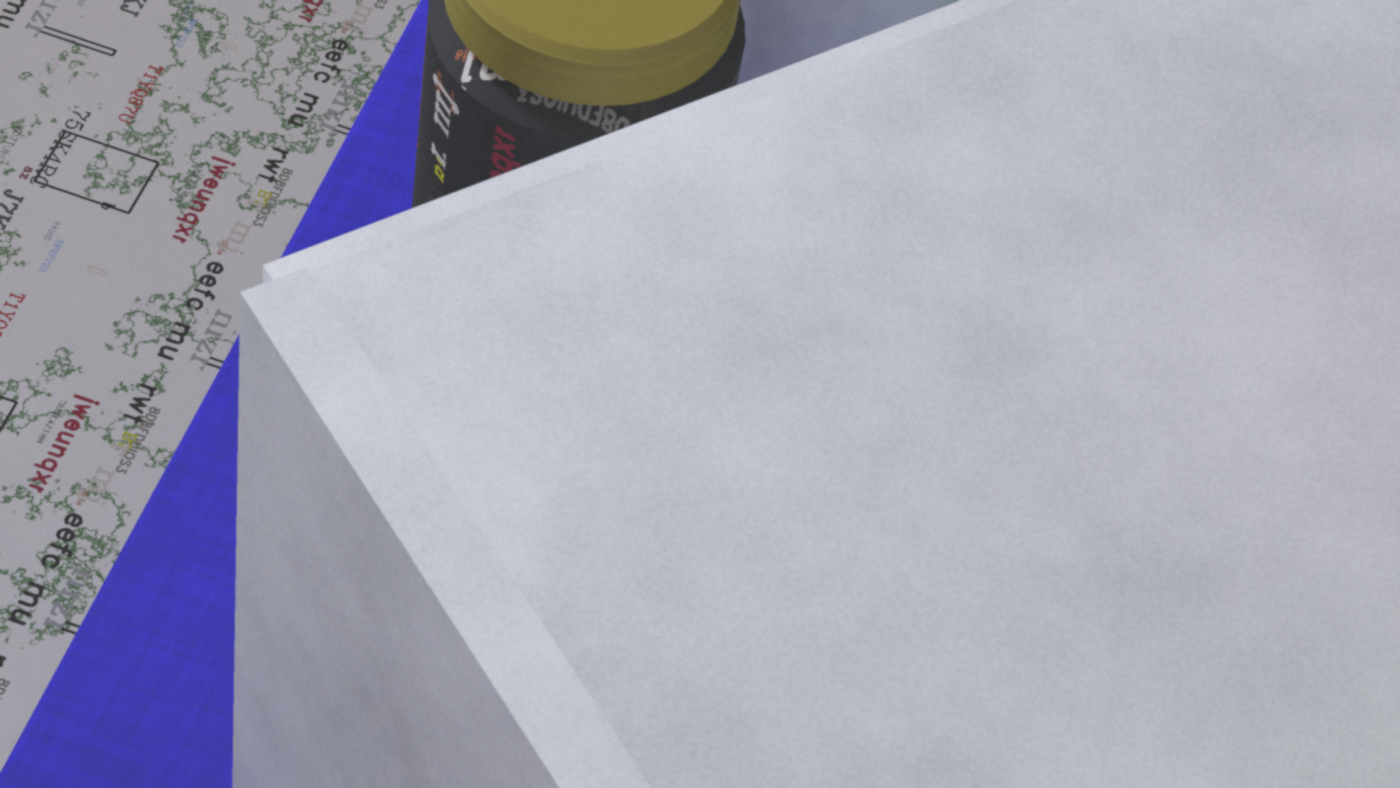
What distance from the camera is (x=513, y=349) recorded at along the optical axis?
48.0 cm

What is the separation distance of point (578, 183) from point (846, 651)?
93 mm

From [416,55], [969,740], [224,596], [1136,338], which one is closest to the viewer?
[969,740]

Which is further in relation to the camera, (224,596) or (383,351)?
(224,596)

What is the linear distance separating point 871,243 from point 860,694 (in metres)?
0.083

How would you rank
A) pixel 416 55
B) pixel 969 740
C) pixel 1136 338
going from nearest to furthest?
pixel 969 740 → pixel 1136 338 → pixel 416 55

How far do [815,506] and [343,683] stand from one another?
8.8cm

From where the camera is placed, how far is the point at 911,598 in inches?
18.19

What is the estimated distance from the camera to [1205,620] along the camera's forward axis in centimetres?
46.6

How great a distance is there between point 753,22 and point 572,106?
11.5 cm

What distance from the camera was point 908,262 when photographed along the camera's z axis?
1.640 feet

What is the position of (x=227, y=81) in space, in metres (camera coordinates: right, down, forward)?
(-0.271, -0.179, 1.828)

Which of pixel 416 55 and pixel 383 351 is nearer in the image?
pixel 383 351

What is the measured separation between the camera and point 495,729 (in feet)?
1.478

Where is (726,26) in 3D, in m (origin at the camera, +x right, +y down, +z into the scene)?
(0.005, -0.068, 0.590)

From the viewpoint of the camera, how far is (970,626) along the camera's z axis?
46.0 cm

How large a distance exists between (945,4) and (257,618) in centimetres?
23.7

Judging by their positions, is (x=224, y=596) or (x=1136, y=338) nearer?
(x=1136, y=338)

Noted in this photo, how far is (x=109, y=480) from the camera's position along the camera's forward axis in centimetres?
165.6

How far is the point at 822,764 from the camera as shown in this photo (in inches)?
17.47

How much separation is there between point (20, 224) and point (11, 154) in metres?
0.051

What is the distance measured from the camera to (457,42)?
1.953 ft

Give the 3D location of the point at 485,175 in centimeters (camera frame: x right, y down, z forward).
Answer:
(-4.1, -4.1, 60.5)
